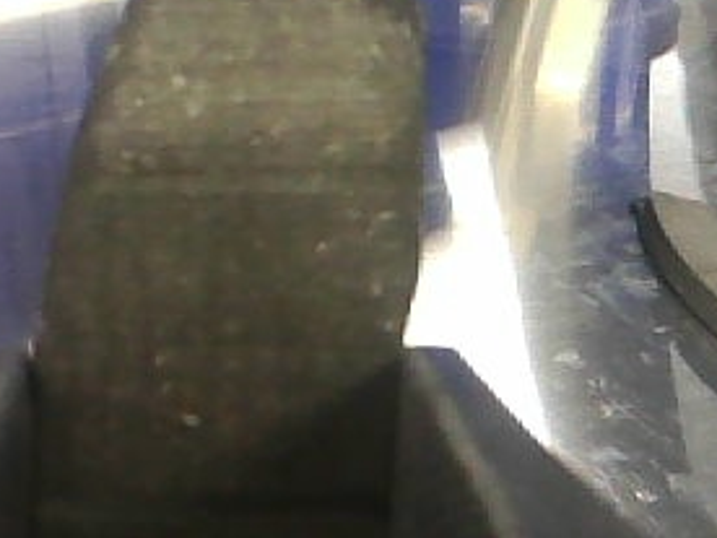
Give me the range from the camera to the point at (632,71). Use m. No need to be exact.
It's about 0.69 metres away.
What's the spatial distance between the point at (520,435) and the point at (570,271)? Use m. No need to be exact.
Roughly 0.44 metres in a straight line.
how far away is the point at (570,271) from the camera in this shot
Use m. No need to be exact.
The depth is 0.54 metres.
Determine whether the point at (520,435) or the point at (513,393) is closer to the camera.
The point at (520,435), by the look of it.
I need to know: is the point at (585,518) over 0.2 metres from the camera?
Nope.
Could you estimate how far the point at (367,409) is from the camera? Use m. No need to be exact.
0.11 metres, roughly.
